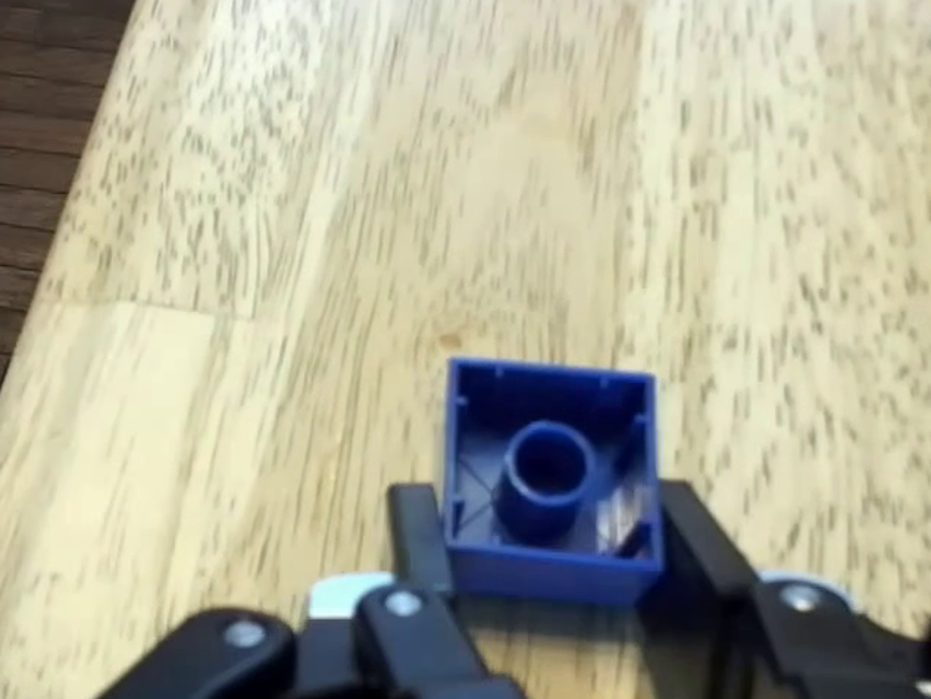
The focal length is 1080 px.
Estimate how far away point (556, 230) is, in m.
0.197
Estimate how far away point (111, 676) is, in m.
0.165
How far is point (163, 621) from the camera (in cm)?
16.9
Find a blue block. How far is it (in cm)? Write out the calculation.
Pixel: (552, 464)
Opposite edges: (551, 599), (557, 367)
Size in pixels = sqrt((557 - 551)^2 + (599 - 367)^2) = 232 px
True size: about 3.5 cm
Distance from the camera = focal length * true size / size in pixels = 1080 * 3.5 / 232 = 16.3 cm
